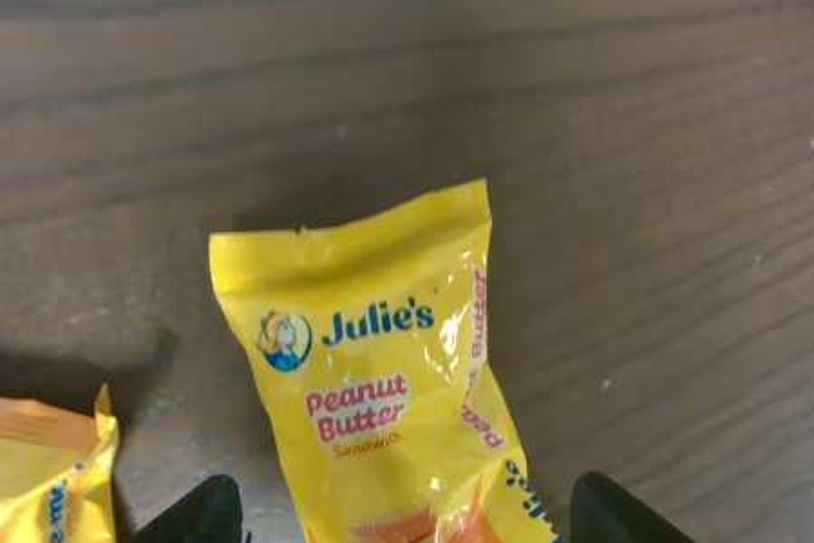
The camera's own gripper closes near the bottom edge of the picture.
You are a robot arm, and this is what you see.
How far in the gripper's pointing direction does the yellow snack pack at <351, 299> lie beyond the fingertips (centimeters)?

4.1 centimeters

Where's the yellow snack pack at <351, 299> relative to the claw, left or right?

left

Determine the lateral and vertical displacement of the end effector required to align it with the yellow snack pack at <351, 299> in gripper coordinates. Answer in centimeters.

left 1.0 centimeters, then up 2.1 centimeters

